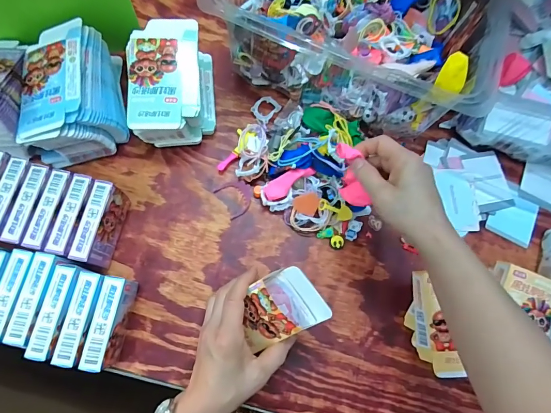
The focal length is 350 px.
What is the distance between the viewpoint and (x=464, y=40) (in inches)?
17.90

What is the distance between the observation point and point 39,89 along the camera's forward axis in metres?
0.421

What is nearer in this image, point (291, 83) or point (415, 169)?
point (415, 169)

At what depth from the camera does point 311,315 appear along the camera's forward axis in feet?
1.171

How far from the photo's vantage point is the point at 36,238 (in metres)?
0.378

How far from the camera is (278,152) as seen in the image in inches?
18.23

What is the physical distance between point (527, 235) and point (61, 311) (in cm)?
60.4

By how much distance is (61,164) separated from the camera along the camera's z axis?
469mm

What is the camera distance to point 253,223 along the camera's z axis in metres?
0.472

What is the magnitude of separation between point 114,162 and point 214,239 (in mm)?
173

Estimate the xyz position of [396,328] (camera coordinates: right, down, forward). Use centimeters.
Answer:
(15.3, 15.4, 44.6)

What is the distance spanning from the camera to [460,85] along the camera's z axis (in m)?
0.420

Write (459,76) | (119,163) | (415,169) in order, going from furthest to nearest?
(119,163) > (459,76) > (415,169)

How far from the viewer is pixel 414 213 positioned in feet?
1.097

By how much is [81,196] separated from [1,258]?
10.0 cm

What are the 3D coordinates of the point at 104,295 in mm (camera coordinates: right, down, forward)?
(-178, 92, 367)

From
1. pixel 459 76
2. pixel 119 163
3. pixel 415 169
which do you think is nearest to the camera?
pixel 415 169

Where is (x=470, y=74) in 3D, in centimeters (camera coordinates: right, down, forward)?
(23.3, -15.8, 42.2)

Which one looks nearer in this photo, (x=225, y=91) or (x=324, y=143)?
(x=324, y=143)

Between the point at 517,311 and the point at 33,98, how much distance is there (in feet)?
1.798

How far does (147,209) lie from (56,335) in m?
0.177

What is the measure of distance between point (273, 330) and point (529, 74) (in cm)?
51.9

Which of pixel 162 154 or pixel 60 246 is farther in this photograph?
pixel 162 154
